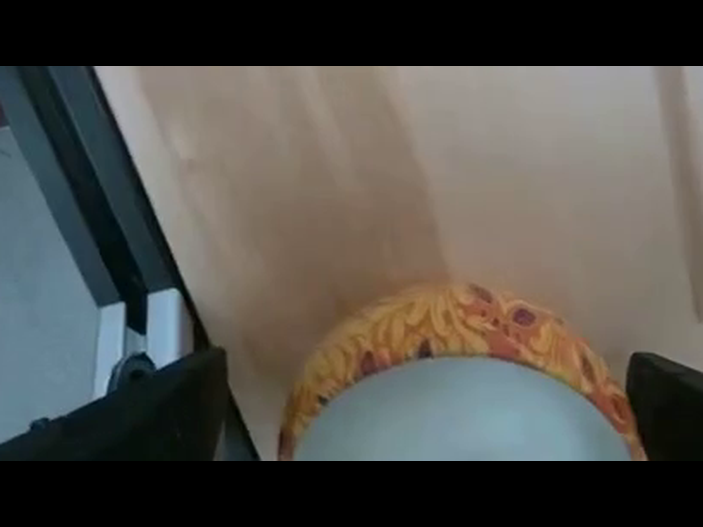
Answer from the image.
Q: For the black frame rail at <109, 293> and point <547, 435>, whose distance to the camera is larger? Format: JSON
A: {"estimate": "black frame rail at <109, 293>"}
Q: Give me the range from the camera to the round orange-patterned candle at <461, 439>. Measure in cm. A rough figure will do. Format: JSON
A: {"estimate_cm": 9}
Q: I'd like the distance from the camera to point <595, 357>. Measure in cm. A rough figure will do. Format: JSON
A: {"estimate_cm": 9}
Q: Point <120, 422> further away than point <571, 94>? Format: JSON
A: {"estimate": false}
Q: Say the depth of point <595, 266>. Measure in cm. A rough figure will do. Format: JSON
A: {"estimate_cm": 10}
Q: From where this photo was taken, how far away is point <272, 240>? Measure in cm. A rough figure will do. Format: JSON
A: {"estimate_cm": 11}
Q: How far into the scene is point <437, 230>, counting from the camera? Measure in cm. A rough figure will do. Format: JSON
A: {"estimate_cm": 11}
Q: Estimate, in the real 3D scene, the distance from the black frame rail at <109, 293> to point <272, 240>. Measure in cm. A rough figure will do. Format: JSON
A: {"estimate_cm": 4}
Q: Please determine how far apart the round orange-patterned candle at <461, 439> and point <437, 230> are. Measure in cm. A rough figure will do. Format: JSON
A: {"estimate_cm": 4}
